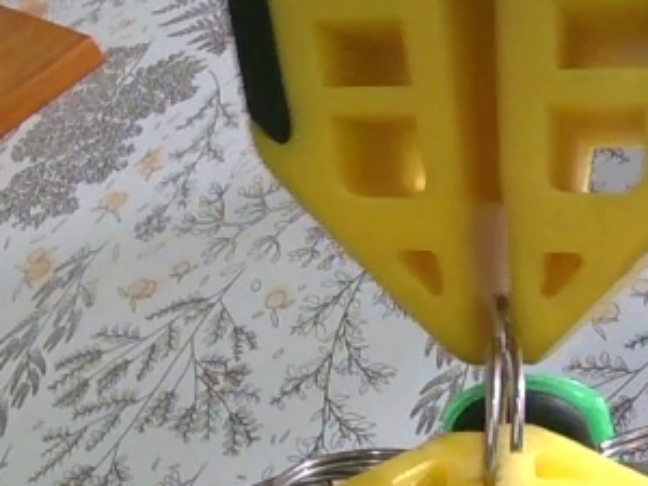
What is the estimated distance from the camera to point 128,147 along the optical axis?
473mm

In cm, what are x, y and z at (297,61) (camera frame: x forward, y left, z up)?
(9.5, 0.3, 2.0)

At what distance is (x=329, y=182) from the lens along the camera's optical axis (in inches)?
3.86

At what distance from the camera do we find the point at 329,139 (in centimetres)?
9.6

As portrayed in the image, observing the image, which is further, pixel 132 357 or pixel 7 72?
pixel 7 72

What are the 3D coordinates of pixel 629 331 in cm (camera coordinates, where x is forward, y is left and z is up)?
(29.5, -11.0, -3.3)

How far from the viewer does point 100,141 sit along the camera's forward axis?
0.49m

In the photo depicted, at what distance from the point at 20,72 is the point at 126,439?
0.28 meters

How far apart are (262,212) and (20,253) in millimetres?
123

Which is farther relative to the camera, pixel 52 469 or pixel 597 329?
pixel 52 469

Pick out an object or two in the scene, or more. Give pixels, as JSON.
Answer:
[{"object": "thin keyring", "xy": [502, 376]}, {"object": "green key", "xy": [549, 400]}]

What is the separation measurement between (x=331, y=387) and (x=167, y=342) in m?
0.08

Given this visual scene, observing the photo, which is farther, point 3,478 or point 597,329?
point 3,478

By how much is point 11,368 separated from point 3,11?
0.31 m

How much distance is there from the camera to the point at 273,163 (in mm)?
101

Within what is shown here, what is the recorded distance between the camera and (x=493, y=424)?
3.48 inches

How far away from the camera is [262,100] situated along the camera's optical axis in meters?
0.10

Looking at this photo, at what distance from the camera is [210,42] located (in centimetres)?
52.6
